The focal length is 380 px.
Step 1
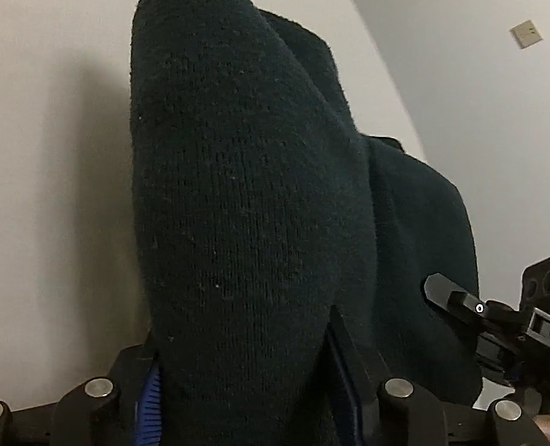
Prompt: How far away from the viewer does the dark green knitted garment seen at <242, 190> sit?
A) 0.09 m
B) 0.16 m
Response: A

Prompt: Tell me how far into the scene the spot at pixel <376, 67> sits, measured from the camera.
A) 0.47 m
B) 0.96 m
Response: A

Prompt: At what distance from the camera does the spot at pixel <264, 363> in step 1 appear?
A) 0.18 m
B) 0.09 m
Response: B

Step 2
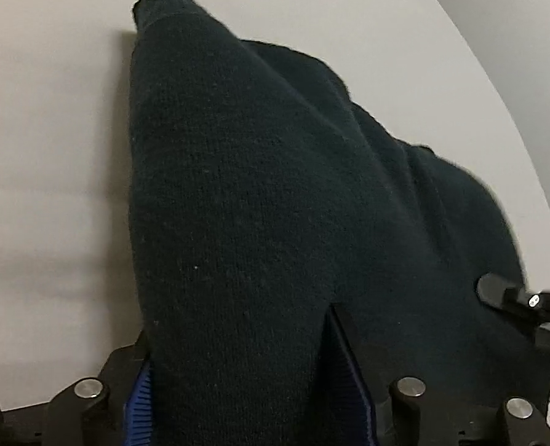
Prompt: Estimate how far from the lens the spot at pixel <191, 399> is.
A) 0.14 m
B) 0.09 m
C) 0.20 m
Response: B

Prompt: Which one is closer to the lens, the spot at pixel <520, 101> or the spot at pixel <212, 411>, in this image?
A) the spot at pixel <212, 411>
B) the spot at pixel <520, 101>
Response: A

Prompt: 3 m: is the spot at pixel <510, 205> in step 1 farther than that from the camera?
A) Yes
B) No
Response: B

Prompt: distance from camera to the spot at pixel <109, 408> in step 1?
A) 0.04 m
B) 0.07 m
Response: B

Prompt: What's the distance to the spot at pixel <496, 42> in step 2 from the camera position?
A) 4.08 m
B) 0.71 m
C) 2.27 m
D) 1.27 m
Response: D

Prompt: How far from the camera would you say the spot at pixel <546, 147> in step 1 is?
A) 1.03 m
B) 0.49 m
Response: A

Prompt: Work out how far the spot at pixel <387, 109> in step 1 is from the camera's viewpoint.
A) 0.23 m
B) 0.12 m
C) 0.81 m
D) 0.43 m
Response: D

